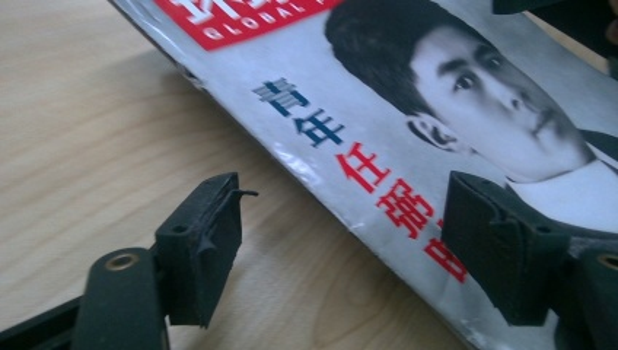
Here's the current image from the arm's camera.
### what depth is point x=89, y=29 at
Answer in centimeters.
16.5 cm from the camera.

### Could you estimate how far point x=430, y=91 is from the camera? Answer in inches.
Its depth is about 6.4 in.

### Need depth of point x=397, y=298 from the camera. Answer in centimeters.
It's about 12.9 cm away.

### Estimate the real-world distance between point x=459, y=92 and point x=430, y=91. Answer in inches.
Looks like 0.7 in.

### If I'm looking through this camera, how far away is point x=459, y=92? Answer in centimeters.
16.8 cm or so.

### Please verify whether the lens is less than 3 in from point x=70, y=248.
No

